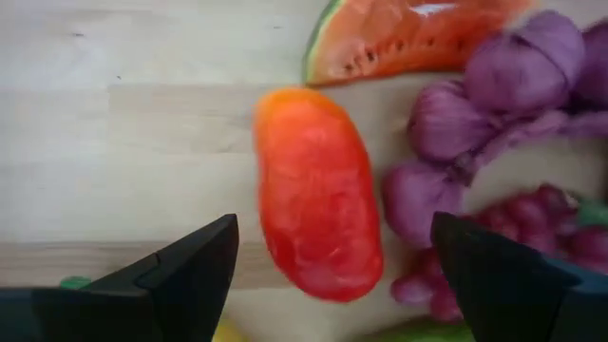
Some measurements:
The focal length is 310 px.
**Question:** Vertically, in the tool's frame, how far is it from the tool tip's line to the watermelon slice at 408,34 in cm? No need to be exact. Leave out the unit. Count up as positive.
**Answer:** +7

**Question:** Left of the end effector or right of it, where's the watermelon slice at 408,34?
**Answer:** right

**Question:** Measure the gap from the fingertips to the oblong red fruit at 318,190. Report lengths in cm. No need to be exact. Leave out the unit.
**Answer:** 4

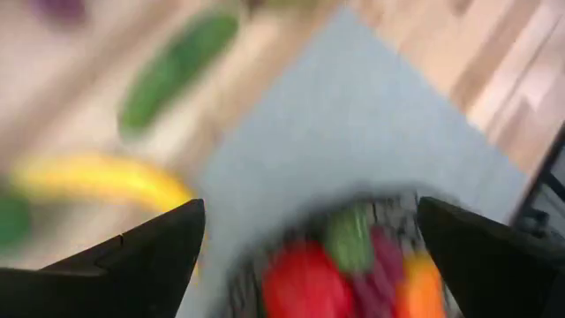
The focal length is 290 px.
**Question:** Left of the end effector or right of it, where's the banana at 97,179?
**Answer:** left

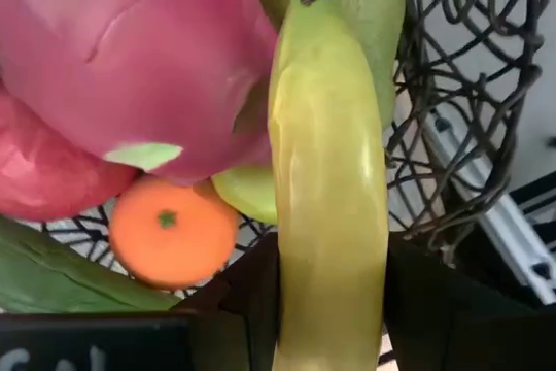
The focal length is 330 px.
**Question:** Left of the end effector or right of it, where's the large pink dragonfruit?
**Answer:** left

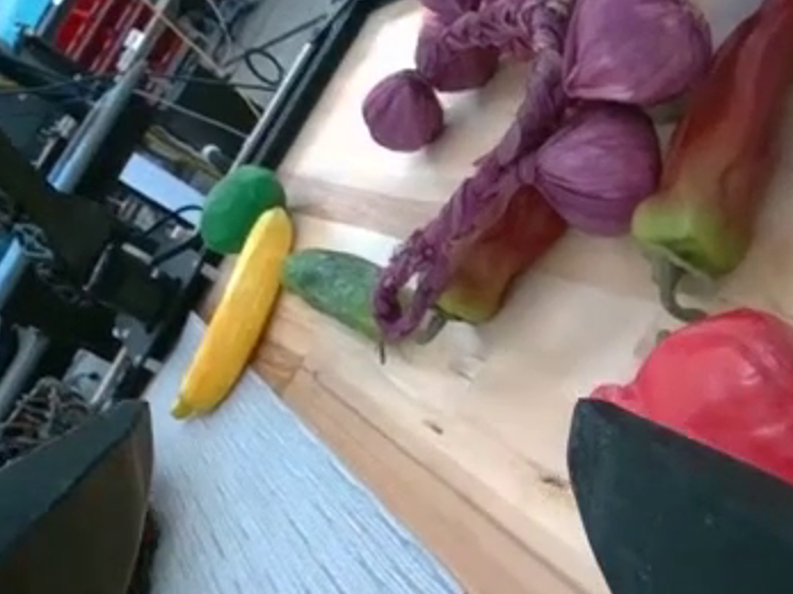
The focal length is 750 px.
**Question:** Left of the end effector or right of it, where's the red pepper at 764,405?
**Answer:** right

